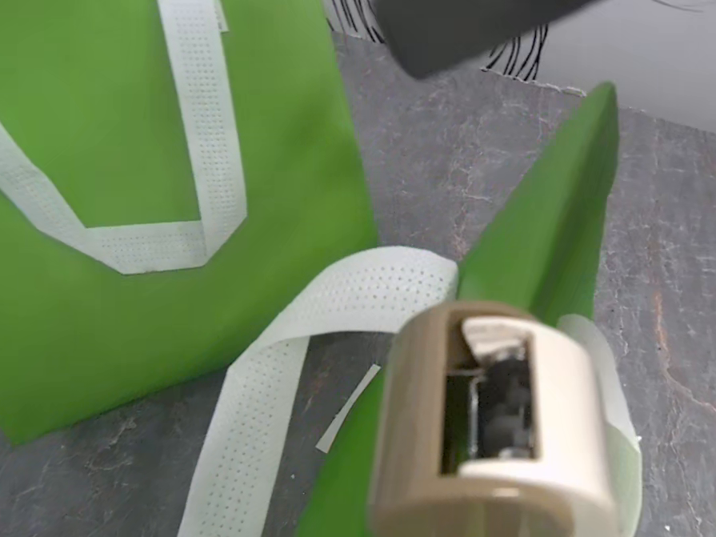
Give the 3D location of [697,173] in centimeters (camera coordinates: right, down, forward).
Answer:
(33.1, -8.9, 48.2)

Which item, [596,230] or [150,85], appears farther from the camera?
[150,85]

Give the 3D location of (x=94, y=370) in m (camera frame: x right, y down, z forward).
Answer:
(-0.148, 0.059, 0.350)

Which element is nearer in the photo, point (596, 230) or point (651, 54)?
point (596, 230)

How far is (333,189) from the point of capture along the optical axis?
33.8 cm

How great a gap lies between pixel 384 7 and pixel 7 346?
1.049ft

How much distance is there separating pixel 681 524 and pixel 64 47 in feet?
1.339

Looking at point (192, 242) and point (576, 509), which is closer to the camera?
point (576, 509)

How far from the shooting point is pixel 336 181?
337mm

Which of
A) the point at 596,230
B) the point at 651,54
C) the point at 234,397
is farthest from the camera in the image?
the point at 651,54

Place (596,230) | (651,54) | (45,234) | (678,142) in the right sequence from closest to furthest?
(596,230), (45,234), (678,142), (651,54)

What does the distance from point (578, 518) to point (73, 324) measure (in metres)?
0.332

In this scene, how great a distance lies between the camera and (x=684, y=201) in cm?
45.9

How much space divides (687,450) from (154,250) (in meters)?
0.347

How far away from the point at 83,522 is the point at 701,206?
0.528 metres

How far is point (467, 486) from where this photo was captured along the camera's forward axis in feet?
0.186

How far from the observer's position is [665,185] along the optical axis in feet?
1.565

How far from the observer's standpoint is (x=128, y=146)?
1.048 feet

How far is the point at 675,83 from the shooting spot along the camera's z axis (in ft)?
1.860

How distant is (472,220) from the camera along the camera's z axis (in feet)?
1.564

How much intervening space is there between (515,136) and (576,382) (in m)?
0.521

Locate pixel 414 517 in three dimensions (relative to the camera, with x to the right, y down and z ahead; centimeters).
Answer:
(0.7, 2.7, 6.0)

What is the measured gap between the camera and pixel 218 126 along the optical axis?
1.028ft
